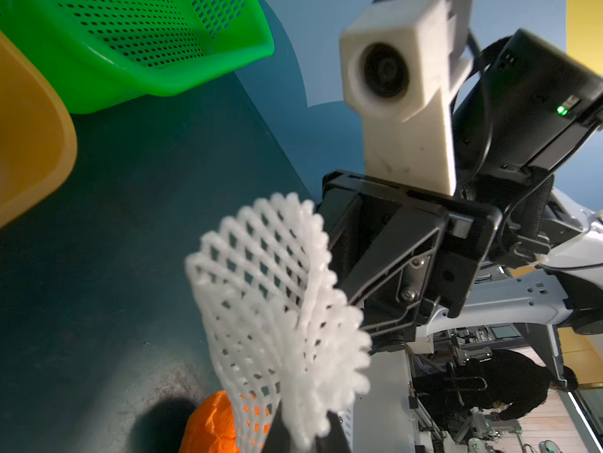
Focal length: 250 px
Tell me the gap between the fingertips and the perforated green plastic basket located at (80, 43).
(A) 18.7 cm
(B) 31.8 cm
A
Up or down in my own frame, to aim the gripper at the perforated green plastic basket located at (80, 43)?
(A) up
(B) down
A
